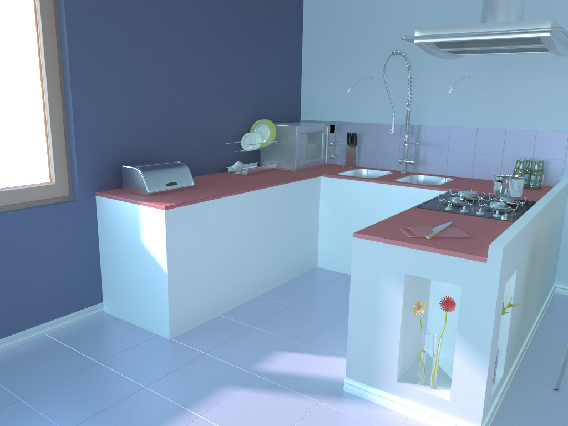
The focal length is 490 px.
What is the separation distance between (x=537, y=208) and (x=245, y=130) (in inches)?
87.7

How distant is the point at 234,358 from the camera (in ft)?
8.30

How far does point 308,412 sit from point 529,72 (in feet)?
8.87

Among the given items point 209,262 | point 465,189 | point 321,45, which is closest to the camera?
point 209,262

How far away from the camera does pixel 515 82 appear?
11.2 ft

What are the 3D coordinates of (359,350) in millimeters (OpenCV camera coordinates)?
(335, 615, 2194)

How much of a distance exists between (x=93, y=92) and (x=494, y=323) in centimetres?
235

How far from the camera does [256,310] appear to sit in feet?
10.2

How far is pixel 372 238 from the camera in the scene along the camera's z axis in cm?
206

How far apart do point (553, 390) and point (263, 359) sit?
4.55ft

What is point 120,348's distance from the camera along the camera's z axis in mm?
2609

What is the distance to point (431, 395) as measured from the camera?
6.64ft

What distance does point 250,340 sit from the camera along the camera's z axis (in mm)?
2718

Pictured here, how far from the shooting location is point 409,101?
3.73m

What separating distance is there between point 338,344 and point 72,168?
1.79m

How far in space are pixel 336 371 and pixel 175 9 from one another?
241cm

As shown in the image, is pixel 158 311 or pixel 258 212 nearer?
pixel 158 311

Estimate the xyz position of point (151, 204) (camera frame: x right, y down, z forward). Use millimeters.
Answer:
(-702, -45, 2599)

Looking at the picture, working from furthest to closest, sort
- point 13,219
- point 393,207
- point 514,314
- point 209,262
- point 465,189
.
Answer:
point 393,207
point 465,189
point 209,262
point 13,219
point 514,314

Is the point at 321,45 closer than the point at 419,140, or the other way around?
the point at 419,140

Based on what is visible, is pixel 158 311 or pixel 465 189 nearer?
pixel 158 311

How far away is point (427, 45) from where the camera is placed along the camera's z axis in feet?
8.02

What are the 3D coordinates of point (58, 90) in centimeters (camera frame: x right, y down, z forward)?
(-121, -66, 265)
